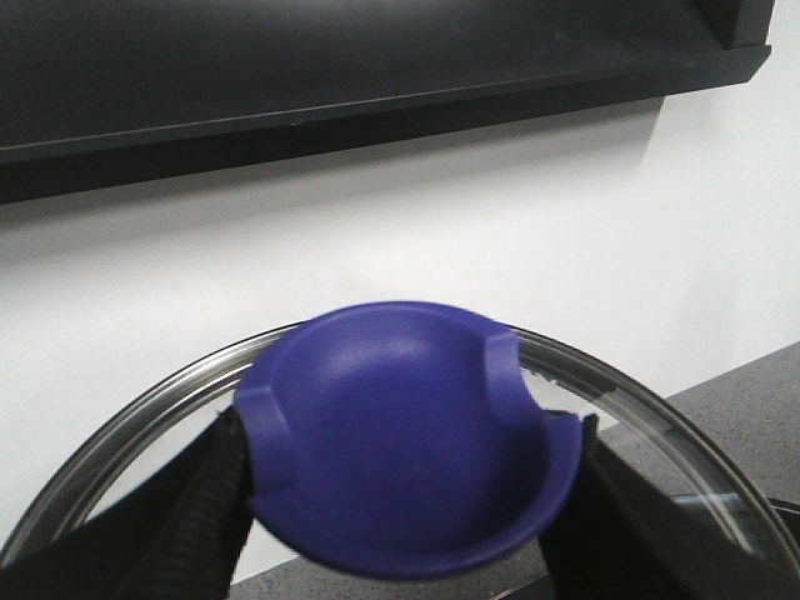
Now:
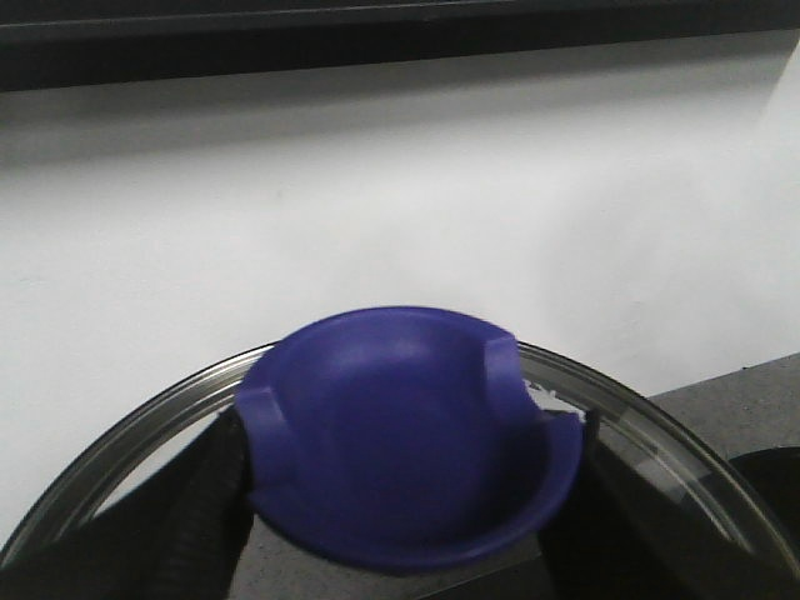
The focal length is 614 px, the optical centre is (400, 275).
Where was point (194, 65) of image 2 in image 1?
[64, 183]
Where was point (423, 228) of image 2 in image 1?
[327, 299]
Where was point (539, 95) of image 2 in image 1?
[427, 169]
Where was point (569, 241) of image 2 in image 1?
[473, 299]
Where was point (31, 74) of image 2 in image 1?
out of view
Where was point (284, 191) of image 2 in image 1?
[181, 279]
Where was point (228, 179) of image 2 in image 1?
[121, 273]
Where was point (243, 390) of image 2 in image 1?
on the gripper
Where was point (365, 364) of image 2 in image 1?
moved
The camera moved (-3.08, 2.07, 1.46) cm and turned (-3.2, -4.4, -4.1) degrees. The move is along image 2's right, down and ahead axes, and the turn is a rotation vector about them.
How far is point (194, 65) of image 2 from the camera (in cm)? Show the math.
In image 1: (64, 183)
Lens distortion: small
Corrected for the turn = (64, 183) rotated by (3.2, 4.4, 4.1) degrees = (128, 130)
Shift in x = 128 − 194 = -66 px
Pixels from centre = 128 − 400 = -272 px
Depth = (focal length × move right − pixels from centre × move ahead) / shift = (614 × (-3.08) − (-272) × 1.46) / (-66) = (-1891.12 − (-397.12)) / (-66) = -1494 / (-66) = 22.6 cm
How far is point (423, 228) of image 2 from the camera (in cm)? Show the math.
In image 1: (327, 299)
Lens distortion: small
Corrected for the turn = (327, 299) rotated by (3.2, 4.4, 4.1) degrees = (374, 261)
Shift in x = 374 − 423 = -49 px
Pixels from centre = 374 − 400 = -26 px
Depth = (focal length × move right − pixels from centre × move ahead) / shift = (614 × (-3.08) − (-26) × 1.46) / (-49) = (-1891.12 − (-37.96)) / (-49) = -1853.16 / (-49) = 37.8 cm
